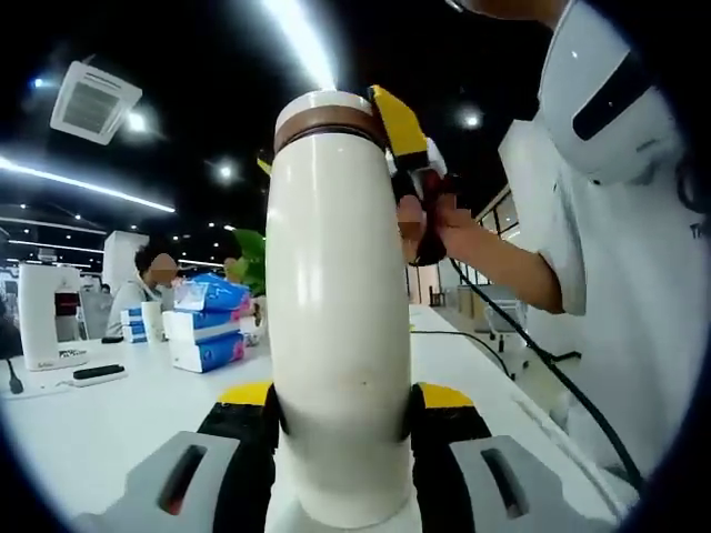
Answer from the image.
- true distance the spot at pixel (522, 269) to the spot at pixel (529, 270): 1.3 cm
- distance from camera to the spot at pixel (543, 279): 25.6 cm
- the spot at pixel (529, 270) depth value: 26.2 cm
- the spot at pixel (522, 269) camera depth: 26.3 cm
